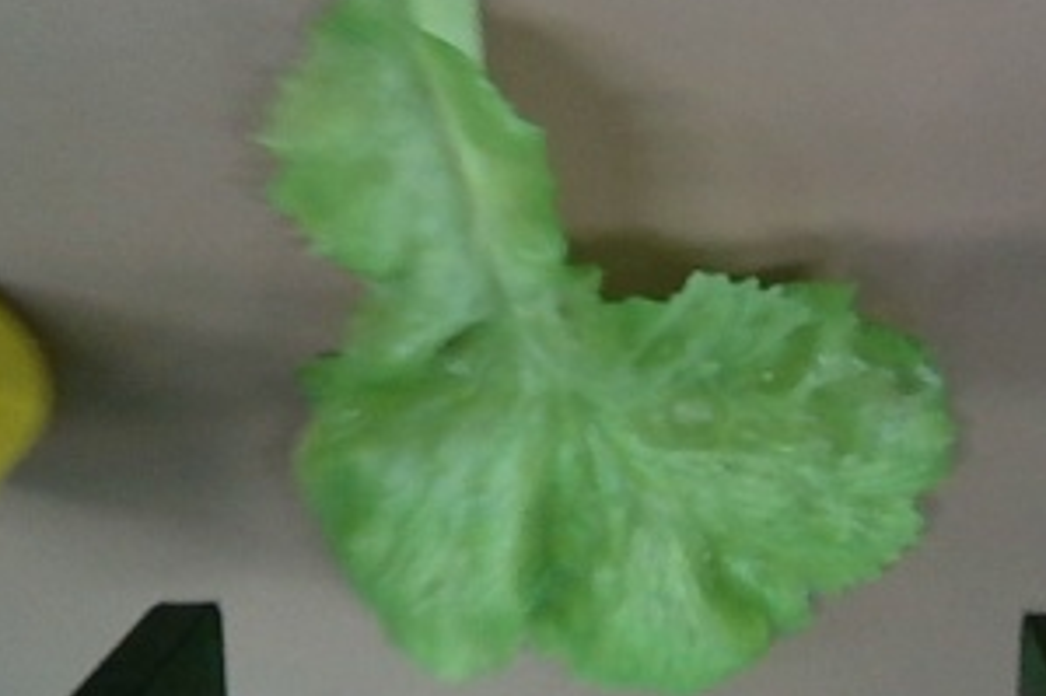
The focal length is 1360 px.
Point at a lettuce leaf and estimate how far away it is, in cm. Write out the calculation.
Pixel: (624, 491)
Edges: (271, 119), (795, 628)
Apparent size = sqrt((795 - 271)**2 + (628 - 119)**2) = 731 px
Real size ~ 14.7 cm
Depth = focal length * real size / apparent size = 1360 * 14.7 / 731 = 27.3 cm
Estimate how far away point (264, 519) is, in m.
0.28
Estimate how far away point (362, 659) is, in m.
0.29
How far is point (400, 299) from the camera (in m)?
0.25
